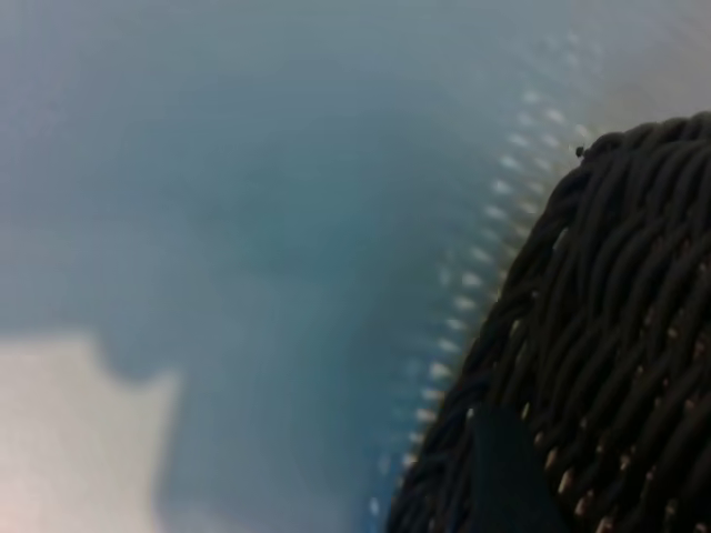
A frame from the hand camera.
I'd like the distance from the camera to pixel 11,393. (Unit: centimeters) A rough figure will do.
About 13cm.
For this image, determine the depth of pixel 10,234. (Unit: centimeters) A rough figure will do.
About 13cm.
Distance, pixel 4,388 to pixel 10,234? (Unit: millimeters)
About 34mm.
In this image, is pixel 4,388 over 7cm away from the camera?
Yes.
